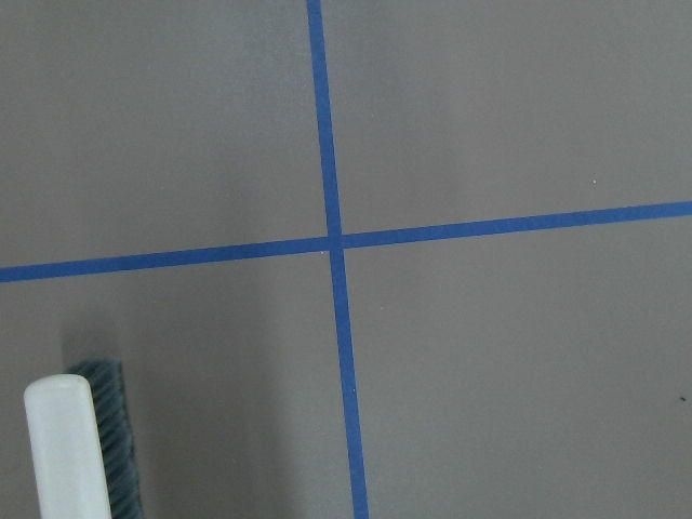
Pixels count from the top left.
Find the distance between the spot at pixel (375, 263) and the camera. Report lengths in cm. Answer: 34.6cm
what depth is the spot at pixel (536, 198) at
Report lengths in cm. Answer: 35.0cm
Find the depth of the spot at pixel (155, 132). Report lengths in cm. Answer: 34.6cm
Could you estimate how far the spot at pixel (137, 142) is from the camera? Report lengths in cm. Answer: 34.6cm
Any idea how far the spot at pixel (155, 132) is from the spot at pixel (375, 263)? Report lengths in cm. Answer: 17.8cm
